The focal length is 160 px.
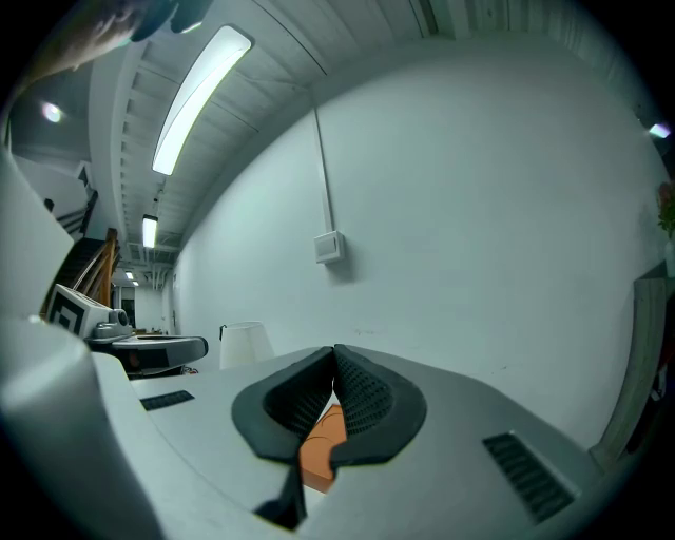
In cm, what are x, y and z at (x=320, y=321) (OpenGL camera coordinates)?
(-5.8, -18.1, -52.2)

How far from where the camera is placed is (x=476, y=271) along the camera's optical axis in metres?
0.311

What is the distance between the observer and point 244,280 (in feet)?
2.643

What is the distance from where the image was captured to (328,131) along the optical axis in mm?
592

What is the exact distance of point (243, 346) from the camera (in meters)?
0.435

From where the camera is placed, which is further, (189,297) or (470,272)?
(189,297)

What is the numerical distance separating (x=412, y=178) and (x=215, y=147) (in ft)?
5.639

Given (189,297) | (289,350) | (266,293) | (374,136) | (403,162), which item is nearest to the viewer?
(403,162)

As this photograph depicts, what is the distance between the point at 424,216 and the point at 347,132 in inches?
19.14

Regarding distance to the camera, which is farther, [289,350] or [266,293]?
[266,293]

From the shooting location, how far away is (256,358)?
440 mm

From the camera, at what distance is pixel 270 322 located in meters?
0.659

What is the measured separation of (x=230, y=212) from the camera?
1.017 metres

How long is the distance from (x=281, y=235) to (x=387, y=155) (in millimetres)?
519

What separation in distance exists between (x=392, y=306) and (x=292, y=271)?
0.390 meters

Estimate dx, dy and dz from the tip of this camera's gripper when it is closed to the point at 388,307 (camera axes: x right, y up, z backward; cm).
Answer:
(14.6, -5.5, -30.7)

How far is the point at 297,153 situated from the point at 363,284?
0.710m

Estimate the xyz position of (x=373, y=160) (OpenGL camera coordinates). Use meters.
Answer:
(0.124, 0.360, -0.471)

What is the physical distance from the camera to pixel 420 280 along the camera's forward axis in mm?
379

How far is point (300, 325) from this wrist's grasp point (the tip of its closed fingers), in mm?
506

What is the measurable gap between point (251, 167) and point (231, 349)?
1.133 m

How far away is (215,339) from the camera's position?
1024 millimetres

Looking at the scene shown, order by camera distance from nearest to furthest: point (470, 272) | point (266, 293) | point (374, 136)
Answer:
point (470, 272), point (374, 136), point (266, 293)

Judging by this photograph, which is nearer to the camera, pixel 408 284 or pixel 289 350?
pixel 408 284

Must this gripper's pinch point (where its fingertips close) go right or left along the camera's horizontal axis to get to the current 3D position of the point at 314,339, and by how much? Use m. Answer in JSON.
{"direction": "left", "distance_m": 0.071}

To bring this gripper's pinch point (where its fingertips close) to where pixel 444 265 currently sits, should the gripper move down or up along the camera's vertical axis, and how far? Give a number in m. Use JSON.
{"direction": "up", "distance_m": 0.059}

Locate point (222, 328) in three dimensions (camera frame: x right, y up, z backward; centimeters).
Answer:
(-41.5, -22.0, -48.2)
